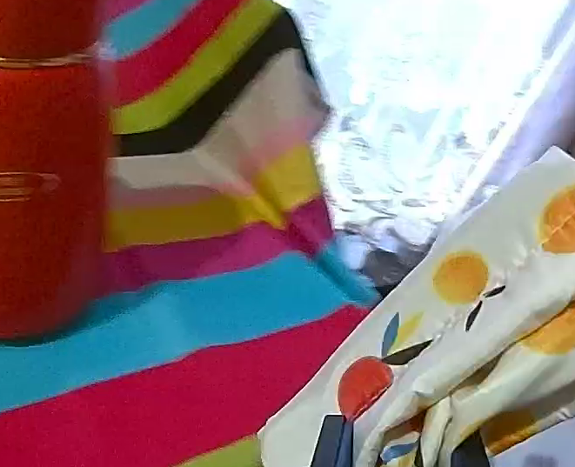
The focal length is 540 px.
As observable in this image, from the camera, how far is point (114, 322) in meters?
0.336

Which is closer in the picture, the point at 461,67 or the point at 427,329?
the point at 427,329

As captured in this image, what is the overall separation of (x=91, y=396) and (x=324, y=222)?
0.249 m

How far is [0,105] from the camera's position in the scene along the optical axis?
0.724 feet

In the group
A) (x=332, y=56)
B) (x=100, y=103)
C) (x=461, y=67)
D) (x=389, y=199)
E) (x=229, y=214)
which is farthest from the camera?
(x=389, y=199)

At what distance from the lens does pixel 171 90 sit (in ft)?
1.797

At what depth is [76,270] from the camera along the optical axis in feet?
0.984

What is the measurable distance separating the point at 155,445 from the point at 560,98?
106.9cm

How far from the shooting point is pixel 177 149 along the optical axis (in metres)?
0.531

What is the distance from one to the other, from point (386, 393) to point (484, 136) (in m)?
1.276

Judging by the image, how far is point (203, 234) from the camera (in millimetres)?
435

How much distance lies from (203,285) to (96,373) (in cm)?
11.3

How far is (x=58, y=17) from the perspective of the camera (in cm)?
22.1

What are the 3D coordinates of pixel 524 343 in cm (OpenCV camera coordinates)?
(4.6, 2.2, 9.6)

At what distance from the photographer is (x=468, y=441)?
3.76 inches

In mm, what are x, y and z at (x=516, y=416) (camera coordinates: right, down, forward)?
(46, 37, 97)

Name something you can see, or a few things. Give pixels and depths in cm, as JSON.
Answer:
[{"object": "striped desk", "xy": [126, 373], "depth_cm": 30.8}, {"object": "red flask", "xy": [12, 140], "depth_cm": 23.0}, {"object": "cream fruit-print cloth pouch", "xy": [491, 315], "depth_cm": 10.1}]

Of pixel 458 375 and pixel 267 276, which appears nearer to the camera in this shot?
pixel 458 375
